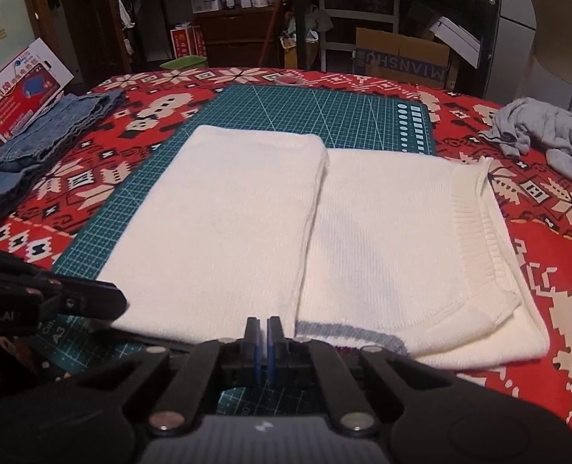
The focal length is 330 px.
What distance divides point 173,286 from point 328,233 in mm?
108

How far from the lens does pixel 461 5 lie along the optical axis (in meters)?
1.156

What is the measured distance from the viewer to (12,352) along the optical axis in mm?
166

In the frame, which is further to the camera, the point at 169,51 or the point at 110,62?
the point at 169,51

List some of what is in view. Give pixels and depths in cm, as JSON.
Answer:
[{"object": "cardboard box", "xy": [402, 60], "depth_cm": 135.5}, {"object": "green cutting mat", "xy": [275, 111], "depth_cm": 39.9}]

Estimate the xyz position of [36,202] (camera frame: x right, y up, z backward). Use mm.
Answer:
(-284, 38, -291)

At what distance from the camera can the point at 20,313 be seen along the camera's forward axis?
9.4 cm

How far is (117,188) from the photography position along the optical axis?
0.963 feet

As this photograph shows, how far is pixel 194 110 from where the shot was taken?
421mm

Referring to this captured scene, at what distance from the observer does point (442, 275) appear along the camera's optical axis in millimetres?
190

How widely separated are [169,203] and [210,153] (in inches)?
2.44

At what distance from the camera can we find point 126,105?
465 millimetres

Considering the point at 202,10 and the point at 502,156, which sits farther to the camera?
the point at 202,10

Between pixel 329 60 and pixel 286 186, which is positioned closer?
pixel 286 186

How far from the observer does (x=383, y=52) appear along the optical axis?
54.26 inches

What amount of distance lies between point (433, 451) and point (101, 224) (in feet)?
0.958

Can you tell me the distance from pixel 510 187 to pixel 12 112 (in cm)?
178.2

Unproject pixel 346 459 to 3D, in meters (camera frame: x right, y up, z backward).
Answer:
(0.011, -0.038, -0.044)
